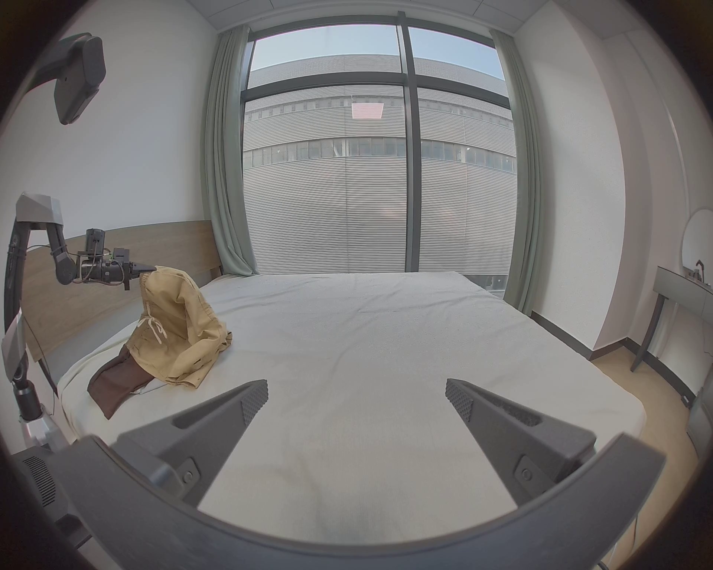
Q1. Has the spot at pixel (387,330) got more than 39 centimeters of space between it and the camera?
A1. yes

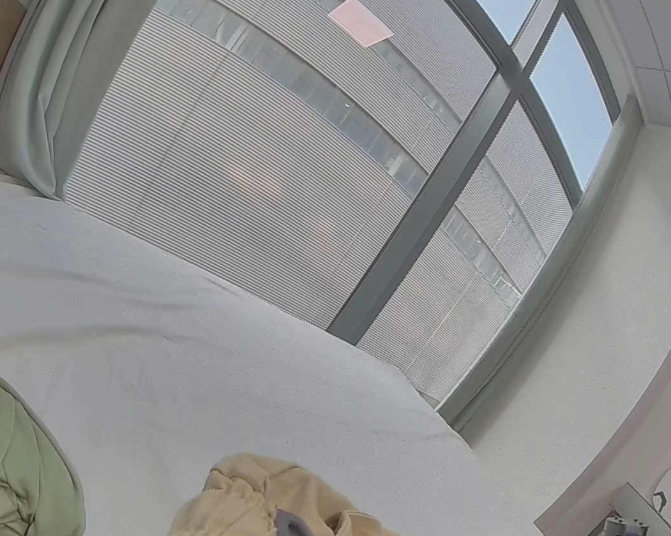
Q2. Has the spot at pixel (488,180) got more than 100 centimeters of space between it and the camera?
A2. yes

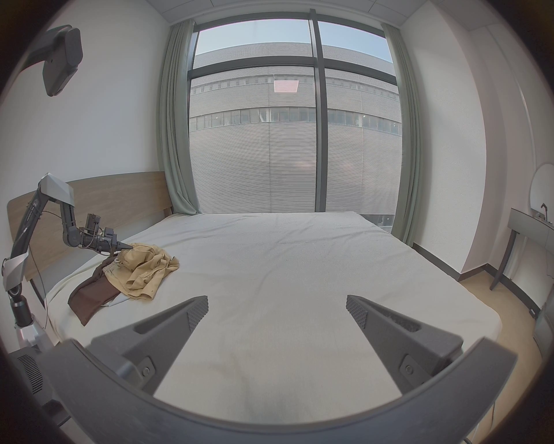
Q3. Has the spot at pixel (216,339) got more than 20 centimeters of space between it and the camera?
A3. yes

